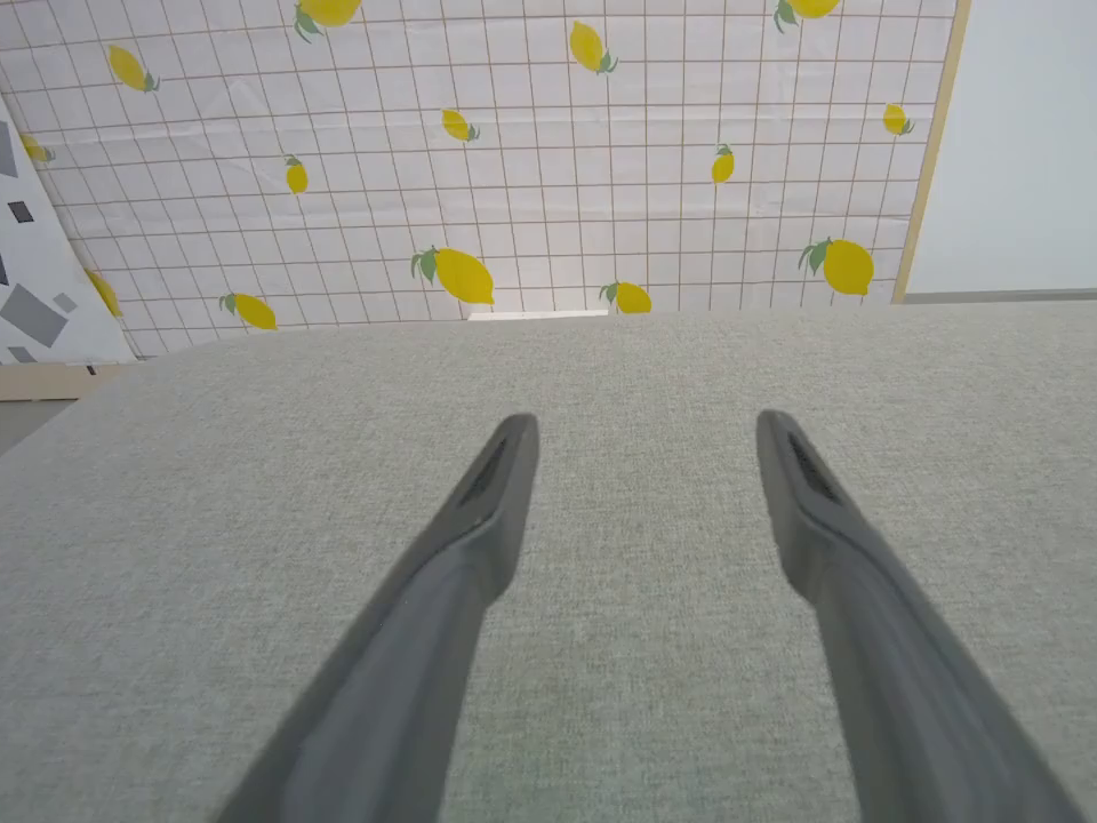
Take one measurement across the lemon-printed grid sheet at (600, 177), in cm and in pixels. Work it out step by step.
True size ≈ 126.2 cm
Edge pixels: (39, 177), (919, 177)
Apparent size = 919 − 39 = 880 px
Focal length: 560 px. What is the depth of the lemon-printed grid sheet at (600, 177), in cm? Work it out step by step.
Distance from the camera = focal length × true size ÷ apparent size = 560 × 126.2 ÷ 880 = 80.3 cm
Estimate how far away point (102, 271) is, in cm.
84.4
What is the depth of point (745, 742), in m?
0.14
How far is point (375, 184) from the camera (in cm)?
78.6
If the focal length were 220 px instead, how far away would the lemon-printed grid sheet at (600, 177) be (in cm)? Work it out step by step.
Distance from the camera = focal length × true size ÷ apparent size = 220 × 126.2 ÷ 880 = 31.6 cm
